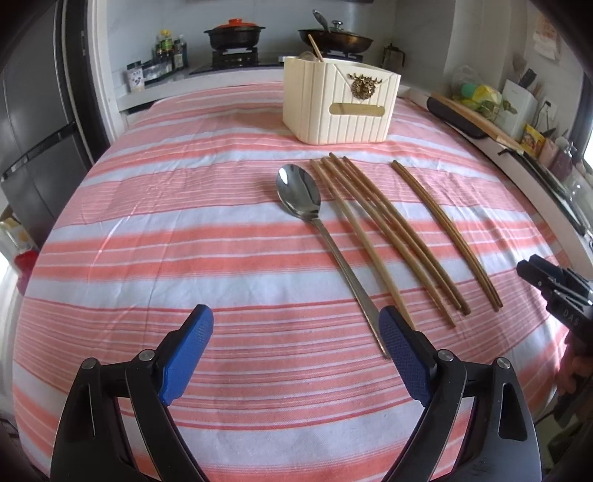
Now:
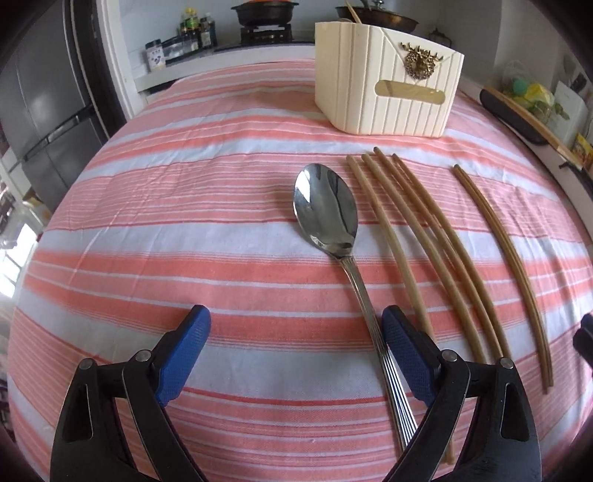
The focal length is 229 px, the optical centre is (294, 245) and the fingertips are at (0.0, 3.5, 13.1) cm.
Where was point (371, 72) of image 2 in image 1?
[326, 98]
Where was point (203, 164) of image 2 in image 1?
[204, 169]
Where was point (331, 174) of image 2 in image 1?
[301, 170]
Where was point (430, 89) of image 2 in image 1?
[372, 105]
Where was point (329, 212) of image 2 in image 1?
[301, 192]
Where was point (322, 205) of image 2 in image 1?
[296, 188]
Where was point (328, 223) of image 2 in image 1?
[301, 199]
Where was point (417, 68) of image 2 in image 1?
[361, 91]
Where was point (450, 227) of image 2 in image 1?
[387, 201]
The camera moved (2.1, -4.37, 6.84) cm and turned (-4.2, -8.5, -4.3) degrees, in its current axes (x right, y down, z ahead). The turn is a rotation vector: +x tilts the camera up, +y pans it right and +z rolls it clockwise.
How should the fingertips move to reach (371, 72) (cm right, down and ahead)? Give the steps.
Same point in image 1: (326, 98)
Lens distortion: too large to triangulate
Depth by eye ≈ 16.3 cm
Right of the camera ≈ 7.3 cm
Down from the camera ≈ -16.4 cm
Offset = (right, down, depth) - fingertips = (7.3, -16.4, 16.3) - (0.0, 3.5, 13.1) = (7.3, -19.9, 3.2) cm
Would the fingertips close on that exact spot? no
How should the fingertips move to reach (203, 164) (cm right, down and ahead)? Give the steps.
Same point in image 1: (204, 169)
Lens distortion: significant, but it mostly cancels in the depth
With the camera's turn undone = (204, 169) rotated by (4.2, 8.5, 4.3) degrees = (246, 148)
Disparity in x = 246 - 203 = 43 px
Pixels from centre = 246 - 294 = -48 px
Depth = (focal length * move right - pixels from centre * move ahead) / disparity = (229 * 2.1 - (-48) * 6.84) / 43 = (480.9 - (-328.32)) / 43 = 809.22 / 43 = 18.8 cm
Right of the camera ≈ -8.3 cm
Down from the camera ≈ -7.4 cm
Offset = (right, down, depth) - fingertips = (-8.3, -7.4, 18.8) - (0.0, 3.5, 13.1) = (-8.3, -10.9, 5.7) cm
Would the fingertips close on that exact spot? no
